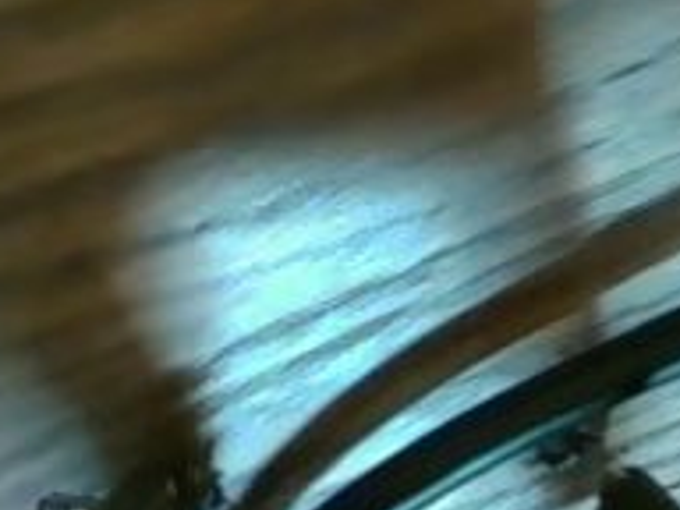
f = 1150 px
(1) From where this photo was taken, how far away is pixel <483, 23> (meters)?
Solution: 0.077 meters.
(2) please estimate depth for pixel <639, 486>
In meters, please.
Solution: 0.088 meters.
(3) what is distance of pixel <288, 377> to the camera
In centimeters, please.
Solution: 9.4 centimeters.
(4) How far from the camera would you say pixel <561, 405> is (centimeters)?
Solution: 9.6 centimeters.
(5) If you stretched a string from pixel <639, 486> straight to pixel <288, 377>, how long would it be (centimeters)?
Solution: 2.8 centimeters.
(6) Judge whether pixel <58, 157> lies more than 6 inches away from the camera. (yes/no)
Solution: No.
